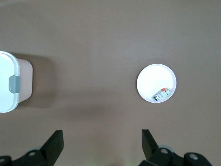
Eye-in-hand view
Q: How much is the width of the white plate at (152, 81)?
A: Approx. 18.6 cm
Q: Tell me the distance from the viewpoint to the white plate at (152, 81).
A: Approx. 63.5 cm
